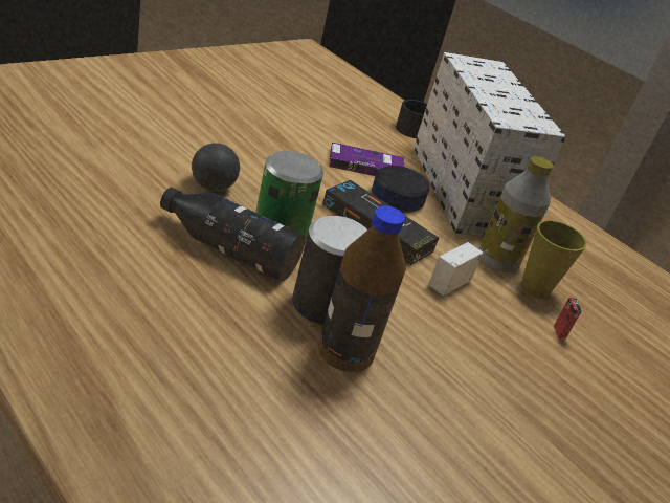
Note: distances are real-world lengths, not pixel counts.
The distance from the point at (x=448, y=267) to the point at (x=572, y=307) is 16 cm.
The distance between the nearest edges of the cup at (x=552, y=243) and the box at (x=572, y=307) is 5 cm.
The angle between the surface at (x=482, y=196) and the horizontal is 90°.
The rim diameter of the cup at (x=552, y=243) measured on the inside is 6 cm.
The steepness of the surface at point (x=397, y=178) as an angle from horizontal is 0°.
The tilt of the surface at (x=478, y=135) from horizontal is 90°.
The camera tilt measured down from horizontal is 35°.
